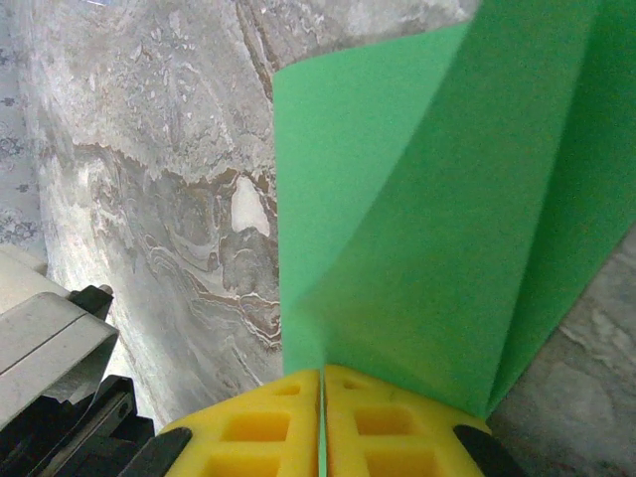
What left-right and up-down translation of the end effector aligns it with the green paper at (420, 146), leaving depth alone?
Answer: 1.6 cm to the right and 5.8 cm up
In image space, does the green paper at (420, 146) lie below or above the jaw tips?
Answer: above
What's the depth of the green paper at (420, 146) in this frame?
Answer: 6.6 cm
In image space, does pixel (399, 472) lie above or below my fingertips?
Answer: below
